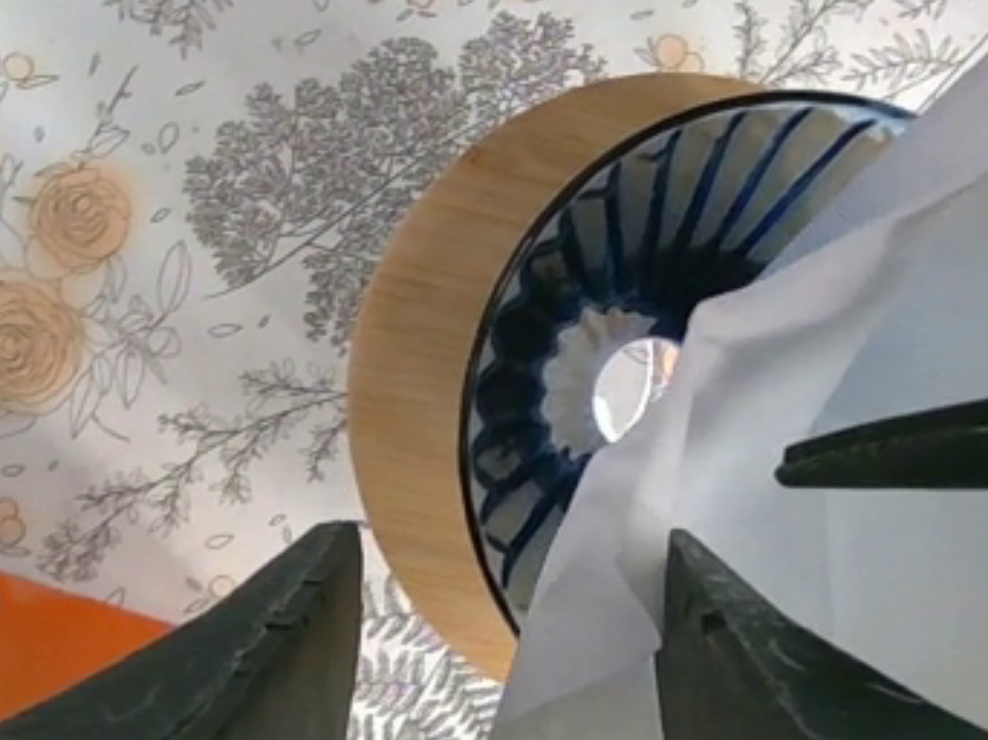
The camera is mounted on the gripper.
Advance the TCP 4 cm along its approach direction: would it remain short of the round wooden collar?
Yes.
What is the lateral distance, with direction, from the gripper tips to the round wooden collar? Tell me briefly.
Close to 0.8 cm left.
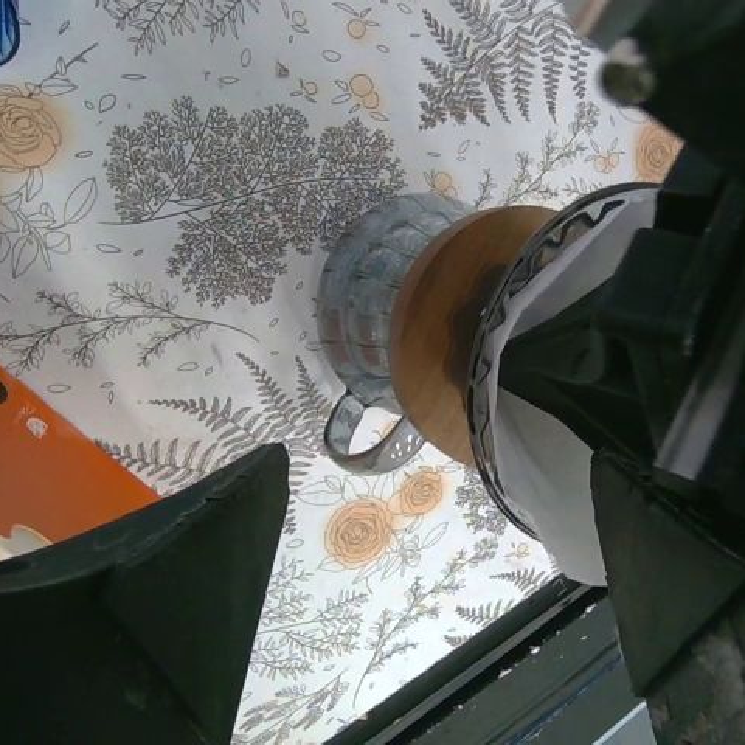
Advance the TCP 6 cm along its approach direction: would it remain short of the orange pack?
No.
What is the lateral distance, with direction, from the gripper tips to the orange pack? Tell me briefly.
Close to 14.4 cm left.
